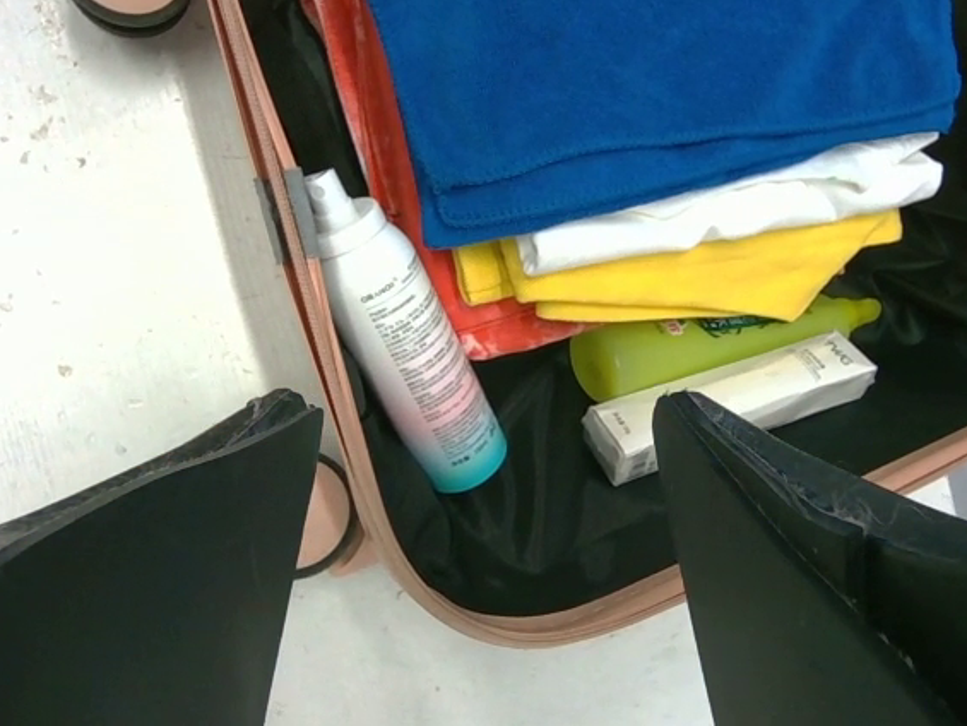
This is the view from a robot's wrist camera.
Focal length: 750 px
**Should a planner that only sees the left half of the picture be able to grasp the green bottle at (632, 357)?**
No

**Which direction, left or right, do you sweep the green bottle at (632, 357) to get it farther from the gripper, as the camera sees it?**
Right

